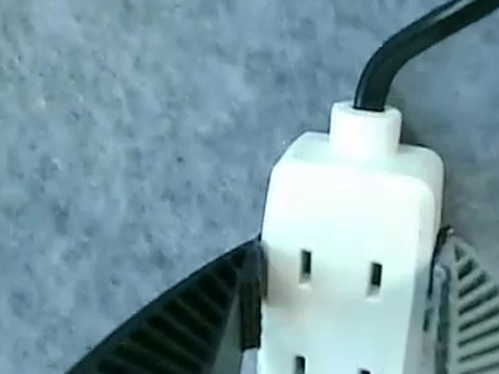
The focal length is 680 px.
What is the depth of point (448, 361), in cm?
9.5
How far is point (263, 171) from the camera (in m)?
0.140
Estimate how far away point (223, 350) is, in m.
0.106
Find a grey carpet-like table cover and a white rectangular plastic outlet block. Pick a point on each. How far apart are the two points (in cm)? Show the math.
Grey carpet-like table cover: pixel (23, 32), depth ≈ 13.9 cm
White rectangular plastic outlet block: pixel (354, 202), depth ≈ 11.8 cm
Difference across the image ≈ 7.3 cm
Depth difference = 13.9 - 11.8 = 2.1 cm
Straight-line distance = sqrt(difference across the image^2 + depth difference^2) = sqrt(7.3^2 + 2.1^2) = 7.6 cm
